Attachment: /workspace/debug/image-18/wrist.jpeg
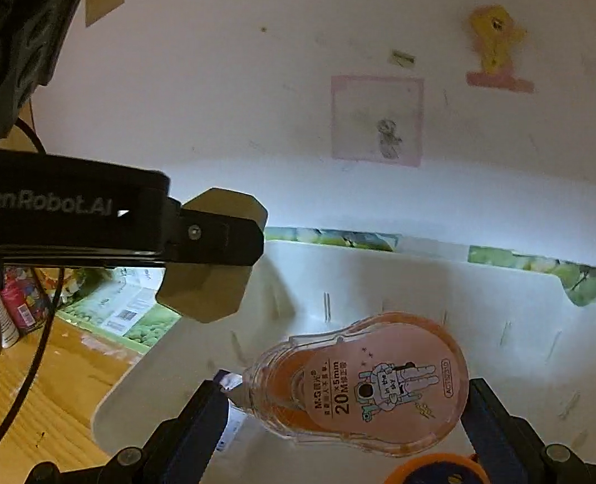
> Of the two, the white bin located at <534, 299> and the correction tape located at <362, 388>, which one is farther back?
the white bin
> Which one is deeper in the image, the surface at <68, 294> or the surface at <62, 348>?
the surface at <68, 294>
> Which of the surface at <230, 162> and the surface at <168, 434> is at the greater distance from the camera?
the surface at <230, 162>
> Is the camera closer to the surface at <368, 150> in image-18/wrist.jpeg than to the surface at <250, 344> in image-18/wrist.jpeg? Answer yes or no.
yes
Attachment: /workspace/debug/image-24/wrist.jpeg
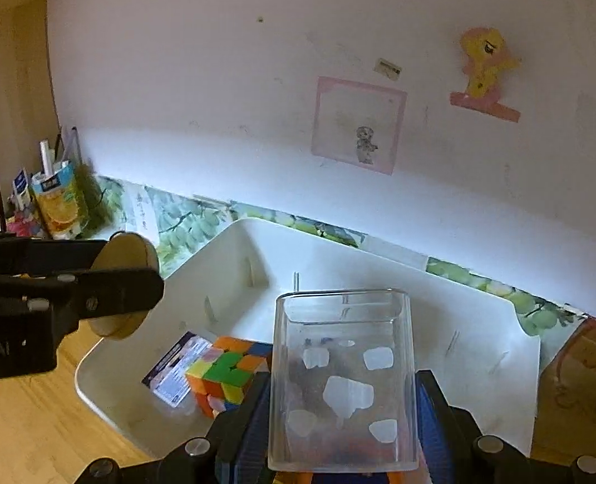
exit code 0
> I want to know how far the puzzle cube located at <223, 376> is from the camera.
228 millimetres
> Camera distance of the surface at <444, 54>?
197 millimetres
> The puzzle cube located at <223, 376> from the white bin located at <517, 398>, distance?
224 millimetres
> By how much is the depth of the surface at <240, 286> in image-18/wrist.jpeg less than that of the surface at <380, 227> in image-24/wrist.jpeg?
153 millimetres
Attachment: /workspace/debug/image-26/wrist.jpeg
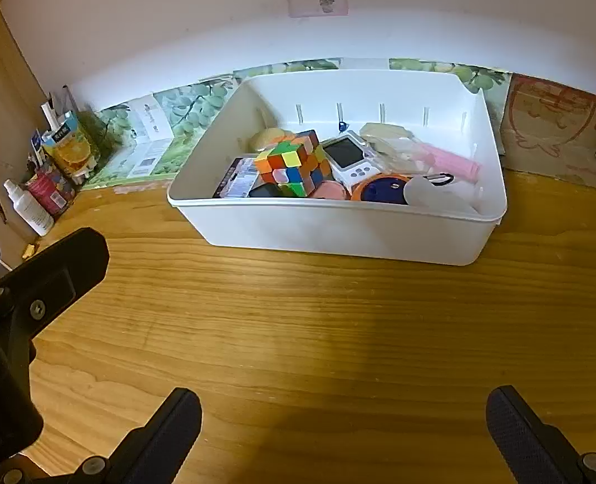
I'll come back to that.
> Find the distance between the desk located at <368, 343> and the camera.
283 millimetres
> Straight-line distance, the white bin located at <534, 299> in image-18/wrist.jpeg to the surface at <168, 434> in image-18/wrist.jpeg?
291 millimetres
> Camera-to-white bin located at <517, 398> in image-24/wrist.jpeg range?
202 millimetres
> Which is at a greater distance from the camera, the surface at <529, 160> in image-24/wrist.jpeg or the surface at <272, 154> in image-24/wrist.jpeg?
the surface at <272, 154> in image-24/wrist.jpeg
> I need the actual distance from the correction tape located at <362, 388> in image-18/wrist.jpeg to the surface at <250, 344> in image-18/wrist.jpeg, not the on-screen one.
251 millimetres
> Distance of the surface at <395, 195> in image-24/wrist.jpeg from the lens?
273 millimetres
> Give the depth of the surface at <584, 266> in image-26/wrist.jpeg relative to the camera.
271 millimetres
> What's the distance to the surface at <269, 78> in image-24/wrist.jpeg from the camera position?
275 millimetres
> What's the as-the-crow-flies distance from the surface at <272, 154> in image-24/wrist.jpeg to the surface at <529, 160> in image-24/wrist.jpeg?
219 millimetres
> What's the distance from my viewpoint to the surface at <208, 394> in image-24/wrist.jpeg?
234 millimetres
